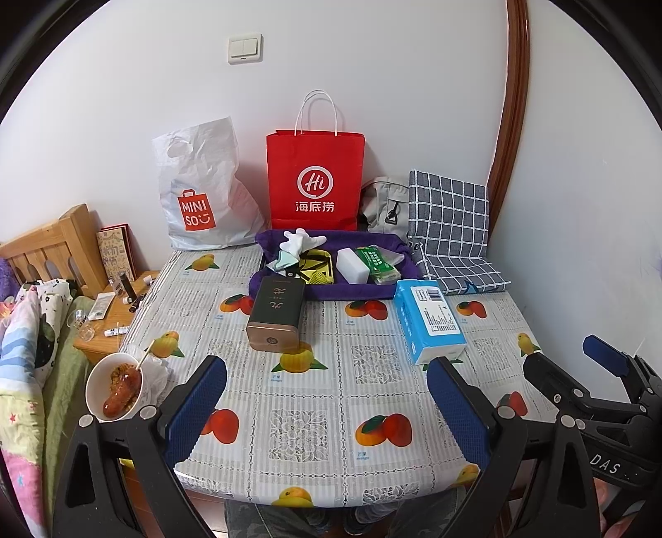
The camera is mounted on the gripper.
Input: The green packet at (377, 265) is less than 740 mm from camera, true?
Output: Yes
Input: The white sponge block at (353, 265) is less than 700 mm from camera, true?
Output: Yes
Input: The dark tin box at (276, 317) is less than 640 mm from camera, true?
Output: Yes
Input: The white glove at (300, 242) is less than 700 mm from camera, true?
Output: Yes
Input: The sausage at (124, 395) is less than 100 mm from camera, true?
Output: No
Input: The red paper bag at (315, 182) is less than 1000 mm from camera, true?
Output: Yes
